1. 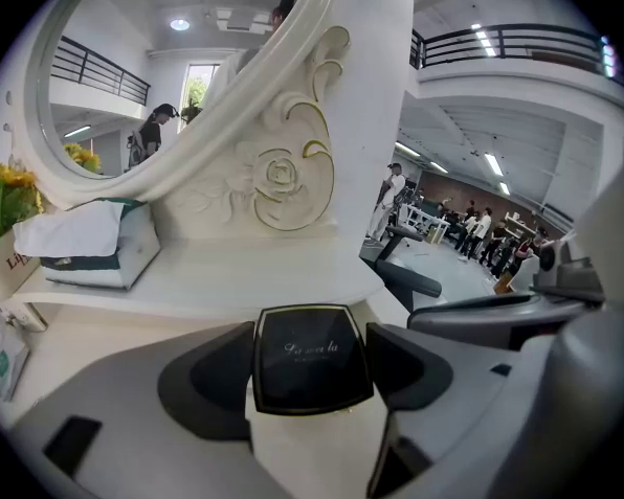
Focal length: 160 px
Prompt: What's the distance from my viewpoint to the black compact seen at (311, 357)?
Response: about 84 mm

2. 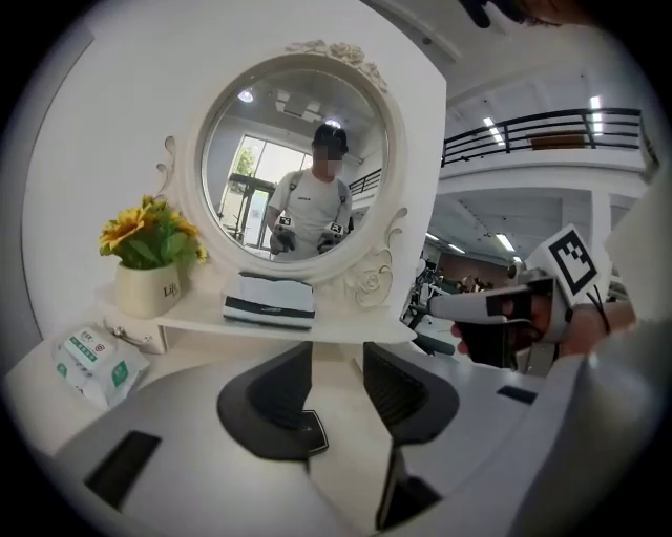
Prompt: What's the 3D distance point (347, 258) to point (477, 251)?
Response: about 6663 mm

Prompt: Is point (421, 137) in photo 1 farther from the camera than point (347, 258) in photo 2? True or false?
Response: true

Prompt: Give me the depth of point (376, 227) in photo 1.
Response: about 3214 mm

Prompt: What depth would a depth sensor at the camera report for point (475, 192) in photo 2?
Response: about 1894 mm

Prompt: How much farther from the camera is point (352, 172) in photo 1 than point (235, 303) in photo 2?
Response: 41 mm

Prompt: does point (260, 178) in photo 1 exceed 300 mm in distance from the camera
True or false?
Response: false

